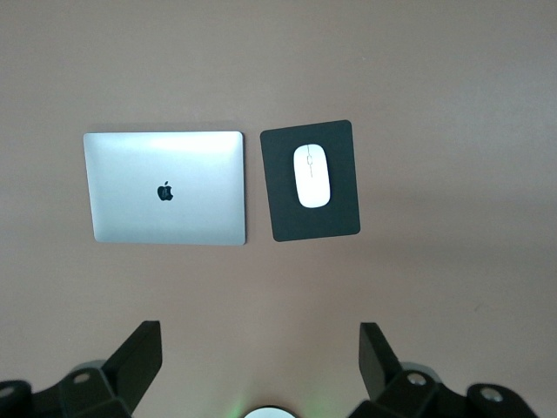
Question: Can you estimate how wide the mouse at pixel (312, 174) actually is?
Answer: about 6.0cm

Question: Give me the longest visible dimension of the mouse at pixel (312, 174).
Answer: about 11.2cm

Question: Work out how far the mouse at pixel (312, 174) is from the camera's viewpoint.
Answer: about 59.7cm

